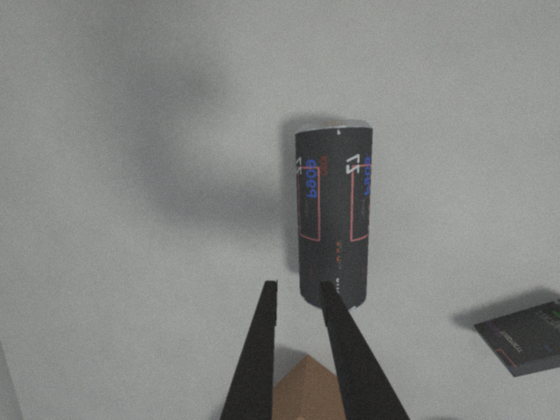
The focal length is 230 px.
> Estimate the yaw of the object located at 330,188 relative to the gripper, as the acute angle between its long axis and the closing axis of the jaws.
87°.
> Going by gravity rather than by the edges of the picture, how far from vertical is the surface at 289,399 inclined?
0°.
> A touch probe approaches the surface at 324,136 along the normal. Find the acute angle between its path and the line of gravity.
10°.
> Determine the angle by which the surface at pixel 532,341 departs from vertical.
0°.
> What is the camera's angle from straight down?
18°.
